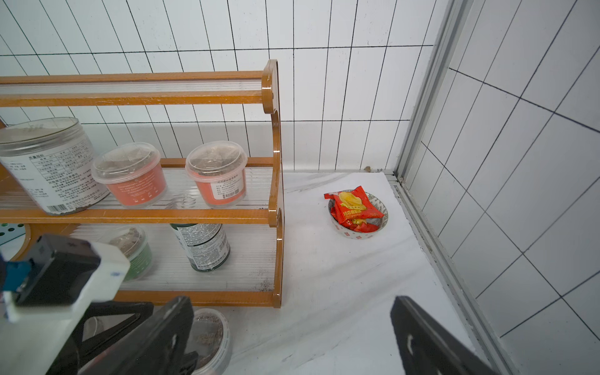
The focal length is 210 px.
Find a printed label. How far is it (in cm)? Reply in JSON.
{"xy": [53, 173], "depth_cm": 25.7}
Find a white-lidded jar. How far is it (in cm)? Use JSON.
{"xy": [215, 162], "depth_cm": 27.2}
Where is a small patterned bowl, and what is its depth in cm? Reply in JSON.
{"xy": [344, 232], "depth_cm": 40.7}
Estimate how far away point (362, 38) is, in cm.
46.0
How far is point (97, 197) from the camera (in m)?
0.301
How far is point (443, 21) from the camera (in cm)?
43.2
